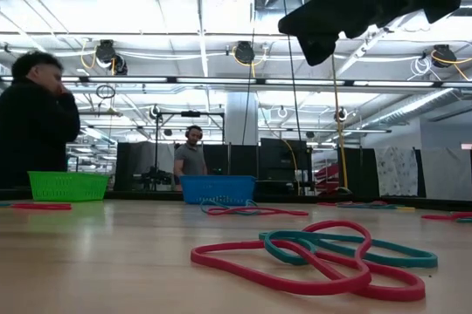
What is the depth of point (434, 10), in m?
0.347
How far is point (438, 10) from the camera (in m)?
0.343
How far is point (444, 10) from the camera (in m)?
0.336
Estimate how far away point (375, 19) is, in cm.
31.6
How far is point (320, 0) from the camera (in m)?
0.303
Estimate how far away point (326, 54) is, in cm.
37.6
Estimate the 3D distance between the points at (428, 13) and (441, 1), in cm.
1.9
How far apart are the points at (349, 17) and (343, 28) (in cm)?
1.3
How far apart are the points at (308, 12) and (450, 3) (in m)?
0.175
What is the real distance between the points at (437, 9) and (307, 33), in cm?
17.3
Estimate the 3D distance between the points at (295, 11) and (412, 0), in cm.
12.7
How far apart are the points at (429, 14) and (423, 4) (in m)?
0.034
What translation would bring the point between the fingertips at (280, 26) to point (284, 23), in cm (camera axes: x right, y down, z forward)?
0.4, -0.2, -0.4
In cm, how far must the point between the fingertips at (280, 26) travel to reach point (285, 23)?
0.7
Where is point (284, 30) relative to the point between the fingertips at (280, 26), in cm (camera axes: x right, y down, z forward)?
0.5, 0.5, 0.0
